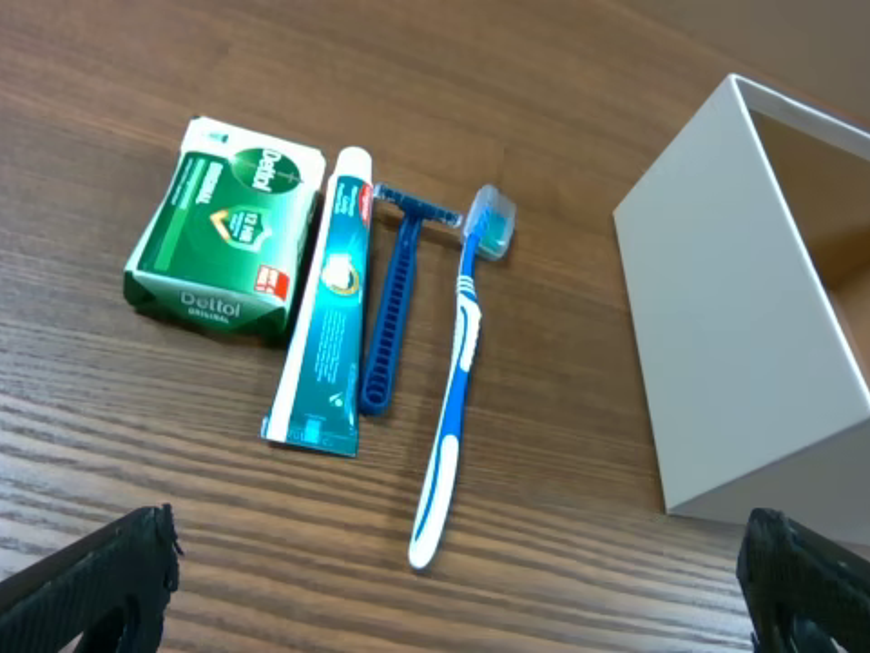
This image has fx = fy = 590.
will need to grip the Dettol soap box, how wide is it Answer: around 2.1 inches
